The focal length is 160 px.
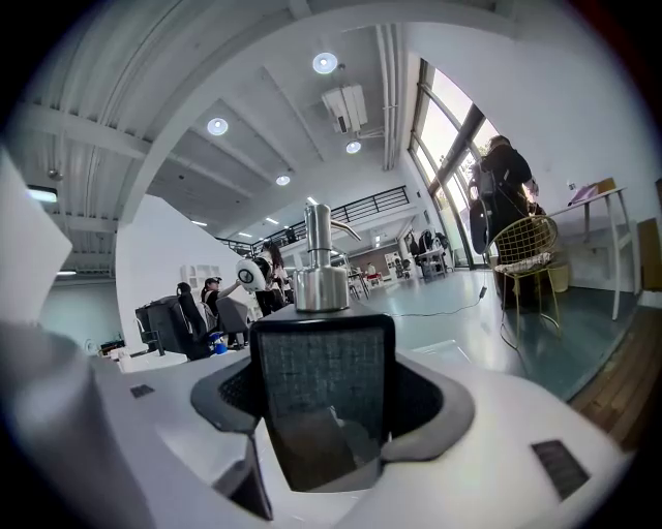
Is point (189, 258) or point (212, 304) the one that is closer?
point (212, 304)

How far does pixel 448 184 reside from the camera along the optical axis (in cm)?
312.5

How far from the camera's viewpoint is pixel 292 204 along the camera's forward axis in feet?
23.815

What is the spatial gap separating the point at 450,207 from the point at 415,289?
240.3 cm

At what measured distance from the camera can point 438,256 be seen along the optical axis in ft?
12.491

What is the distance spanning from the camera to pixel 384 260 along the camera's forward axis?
24.925 feet

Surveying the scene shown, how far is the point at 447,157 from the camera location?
8.440 ft

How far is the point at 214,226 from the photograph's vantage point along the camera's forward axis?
7417 millimetres

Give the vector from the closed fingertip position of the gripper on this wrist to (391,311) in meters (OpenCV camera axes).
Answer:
(0.944, 0.560, 2.174)

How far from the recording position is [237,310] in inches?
57.33

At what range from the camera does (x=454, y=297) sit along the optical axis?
1912 mm

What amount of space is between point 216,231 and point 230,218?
1327 millimetres

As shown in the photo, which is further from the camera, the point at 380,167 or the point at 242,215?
the point at 242,215

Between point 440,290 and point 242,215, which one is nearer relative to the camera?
point 440,290

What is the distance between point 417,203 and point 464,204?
7.550ft

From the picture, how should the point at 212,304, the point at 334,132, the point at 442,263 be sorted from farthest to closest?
the point at 334,132 → the point at 442,263 → the point at 212,304

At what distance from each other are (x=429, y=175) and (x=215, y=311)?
607.2cm

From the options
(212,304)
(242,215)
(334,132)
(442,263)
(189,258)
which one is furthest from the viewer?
(242,215)

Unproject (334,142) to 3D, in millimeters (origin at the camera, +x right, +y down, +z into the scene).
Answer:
(152, -4912, 4916)

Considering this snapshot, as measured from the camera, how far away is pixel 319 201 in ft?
21.837

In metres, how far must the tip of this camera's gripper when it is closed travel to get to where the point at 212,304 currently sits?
2.233

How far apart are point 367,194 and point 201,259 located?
20.359 ft

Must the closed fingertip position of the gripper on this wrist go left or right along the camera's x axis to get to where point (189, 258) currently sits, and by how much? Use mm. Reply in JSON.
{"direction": "left", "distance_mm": 3337}

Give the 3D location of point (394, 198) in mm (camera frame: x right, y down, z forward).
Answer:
(2520, -2875, 5582)

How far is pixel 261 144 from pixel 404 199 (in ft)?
19.204

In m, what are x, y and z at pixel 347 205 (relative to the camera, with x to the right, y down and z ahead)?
(0.679, -2.757, 6.143)

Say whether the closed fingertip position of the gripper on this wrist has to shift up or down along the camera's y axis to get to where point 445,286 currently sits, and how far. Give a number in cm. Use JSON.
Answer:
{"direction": "down", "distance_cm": 24.1}
